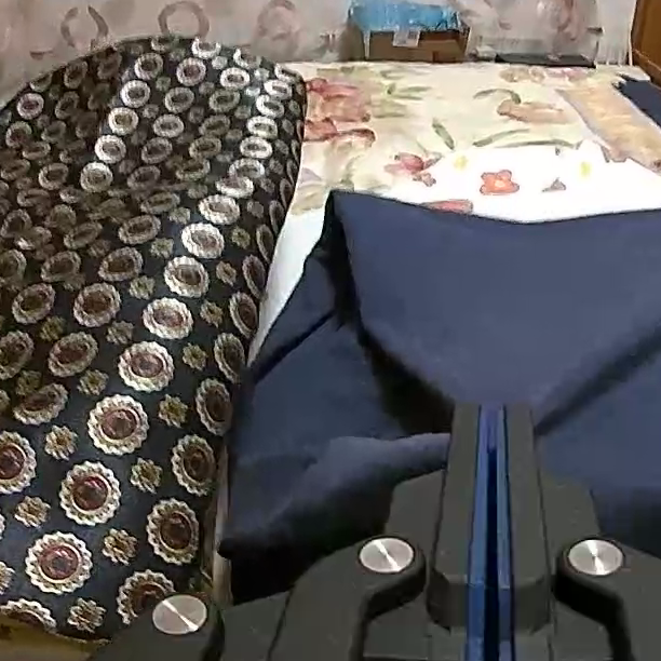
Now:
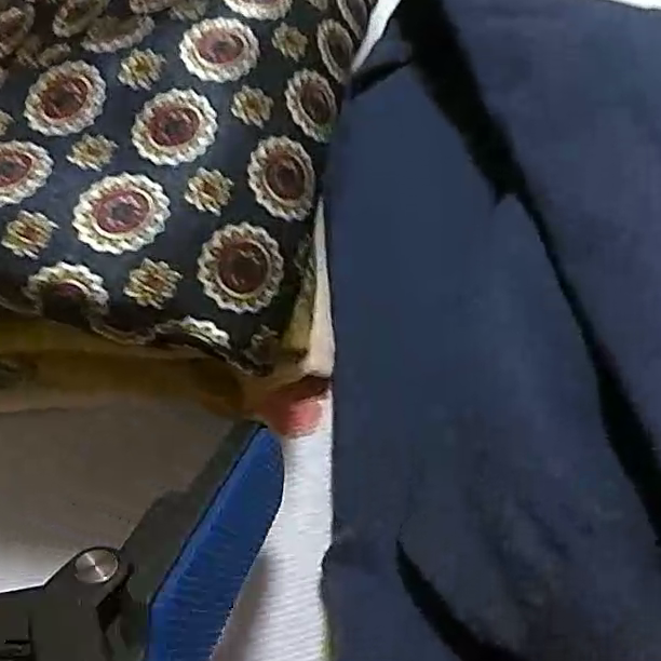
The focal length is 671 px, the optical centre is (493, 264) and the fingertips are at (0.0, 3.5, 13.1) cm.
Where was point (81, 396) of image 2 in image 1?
[40, 650]
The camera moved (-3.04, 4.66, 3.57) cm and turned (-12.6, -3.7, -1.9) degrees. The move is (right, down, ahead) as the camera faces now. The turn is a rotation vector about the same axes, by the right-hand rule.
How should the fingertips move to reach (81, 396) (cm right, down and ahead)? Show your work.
In image 1: (40, 650)
Lens distortion: too large to triangulate
Depth by eye ≈ 14.0 cm
Right of the camera ≈ -10.1 cm
Down from the camera ≈ 3.3 cm
Offset = (right, down, depth) − fingertips = (-10.1, 3.3, 14.0) − (0.0, 3.5, 13.1) = (-10.1, -0.2, 0.9) cm
Between the fingers? no
